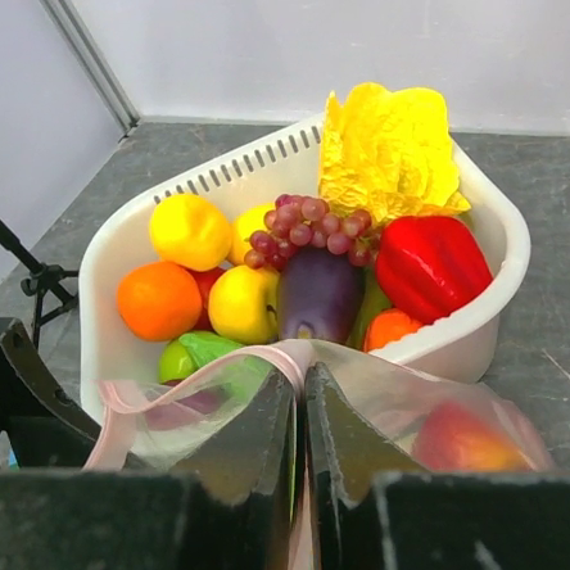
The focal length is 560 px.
Operator: Sliding the camera sideways to get the red pepper at pixel (434, 275) out of the shot quickest, which way should it move, left or right?
Robot: left
Operator: Would panning the wrist camera slightly right bring the red pepper at pixel (434, 275) nearer the image centre?
Robot: yes
Operator: Pulling a string tight with the reddish fruit at pixel (207, 276) as the anchor and the purple eggplant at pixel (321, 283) as the far end, which way does it stretch in the image, left or right?
Robot: right
Operator: If an object sitting exactly at the photo's centre swapped places with the orange at pixel (158, 298), which way would the orange at pixel (158, 298) move, right or left?
Robot: right
Operator: Which direction, left or right, in the camera's frame, would you tell someone to slide the orange at pixel (158, 298) so it sits level with the gripper side to side?
Robot: right
